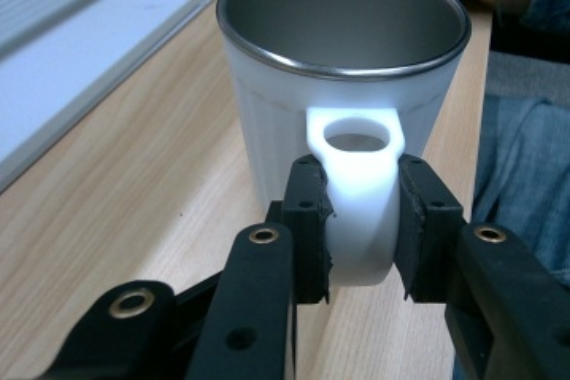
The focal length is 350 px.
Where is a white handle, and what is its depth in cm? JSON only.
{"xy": [362, 169], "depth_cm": 9.3}
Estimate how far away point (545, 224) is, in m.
0.265
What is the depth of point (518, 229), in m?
0.276
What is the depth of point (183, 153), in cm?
21.4
